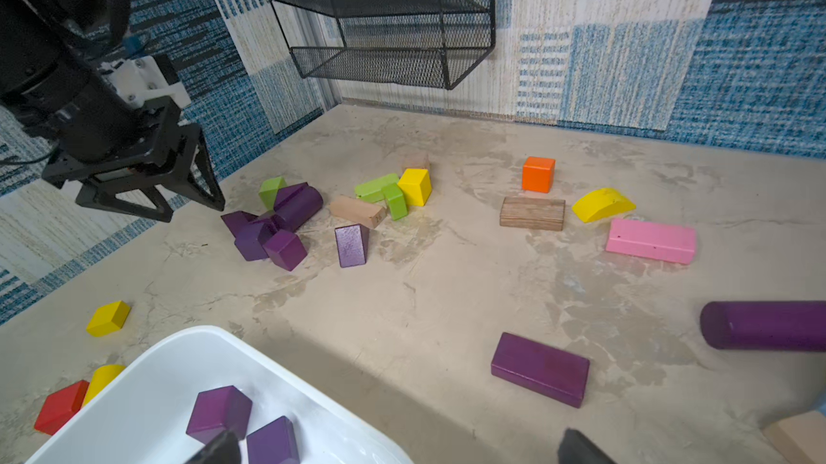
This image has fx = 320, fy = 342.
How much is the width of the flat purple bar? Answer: about 3.1 centimetres
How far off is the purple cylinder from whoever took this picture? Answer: about 19.8 centimetres
